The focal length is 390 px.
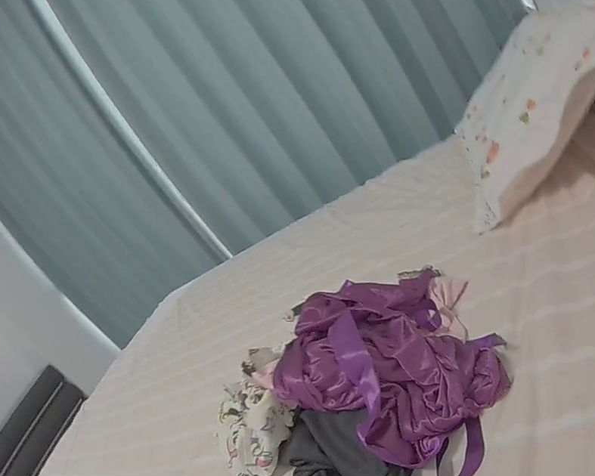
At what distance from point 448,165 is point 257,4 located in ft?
3.464

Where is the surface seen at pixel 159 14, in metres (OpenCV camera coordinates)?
(-0.640, -0.969, 1.655)

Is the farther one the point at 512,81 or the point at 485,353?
the point at 512,81

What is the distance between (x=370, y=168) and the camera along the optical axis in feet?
5.617

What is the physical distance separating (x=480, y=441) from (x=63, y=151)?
2.540 metres

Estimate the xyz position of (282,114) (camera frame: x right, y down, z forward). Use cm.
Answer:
(-7.7, -53.1, 171.8)

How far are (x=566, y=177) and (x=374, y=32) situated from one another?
1090 mm

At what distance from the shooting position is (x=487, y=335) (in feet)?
1.396

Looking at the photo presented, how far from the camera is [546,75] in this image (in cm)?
54.7

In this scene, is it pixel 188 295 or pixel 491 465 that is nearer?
pixel 491 465

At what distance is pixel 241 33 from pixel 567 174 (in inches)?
56.02

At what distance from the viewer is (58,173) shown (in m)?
2.311

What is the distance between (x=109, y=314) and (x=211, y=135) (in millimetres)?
1748

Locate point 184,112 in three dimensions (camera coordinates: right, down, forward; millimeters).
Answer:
(-539, -583, 1858)

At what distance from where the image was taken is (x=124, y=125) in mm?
1998

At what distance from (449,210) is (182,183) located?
1.579 m

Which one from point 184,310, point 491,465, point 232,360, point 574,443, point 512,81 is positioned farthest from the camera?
point 184,310

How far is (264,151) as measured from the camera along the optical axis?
183.6 centimetres

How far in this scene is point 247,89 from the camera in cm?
171.1

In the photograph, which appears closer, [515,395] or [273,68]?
[515,395]

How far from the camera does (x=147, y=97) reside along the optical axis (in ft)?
6.169

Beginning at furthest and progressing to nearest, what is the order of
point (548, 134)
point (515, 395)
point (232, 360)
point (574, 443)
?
point (232, 360), point (548, 134), point (515, 395), point (574, 443)

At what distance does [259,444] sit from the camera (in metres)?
0.483
